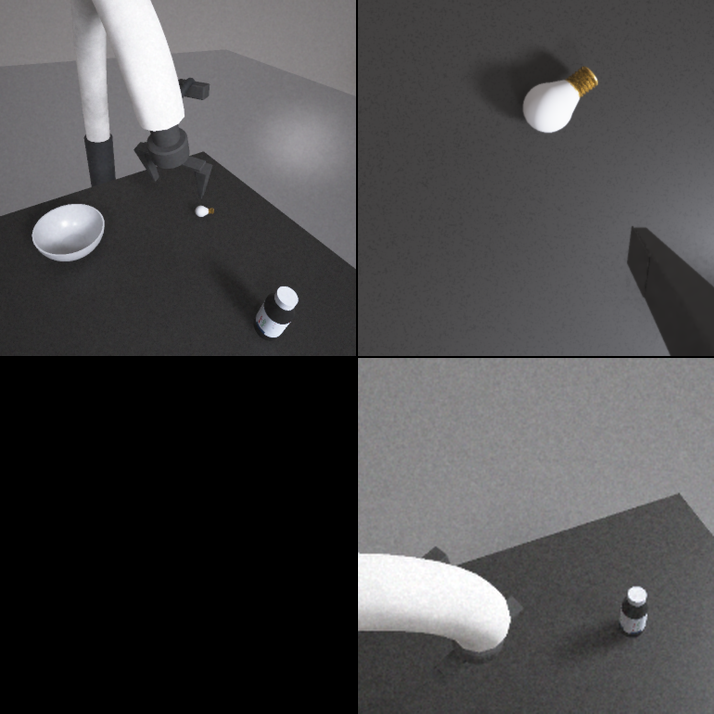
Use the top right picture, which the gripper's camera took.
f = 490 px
- the bulb side relative to gripper (left/right): Right.
- the bulb offset from the jaw tips along pointing direction: 9.8 centimeters.
- the bulb up/down from approach axis (gripper frame): 2.9 centimeters up.
